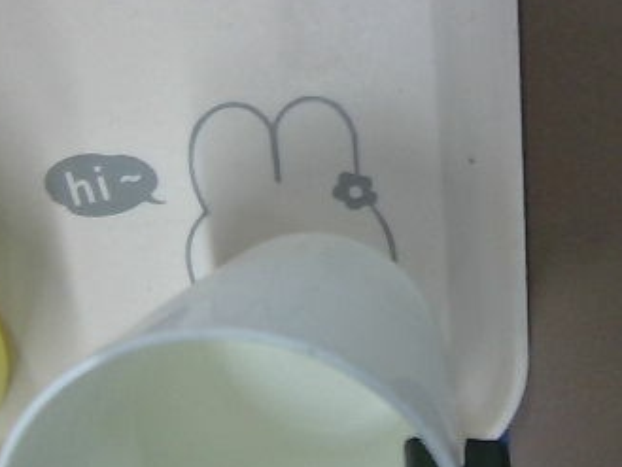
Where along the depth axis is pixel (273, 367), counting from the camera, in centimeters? 21.8 cm
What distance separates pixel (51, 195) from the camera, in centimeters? 22.9 cm
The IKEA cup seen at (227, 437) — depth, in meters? 0.210 m
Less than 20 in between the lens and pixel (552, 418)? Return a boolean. True
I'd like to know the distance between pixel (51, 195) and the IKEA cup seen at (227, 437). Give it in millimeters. 76 mm
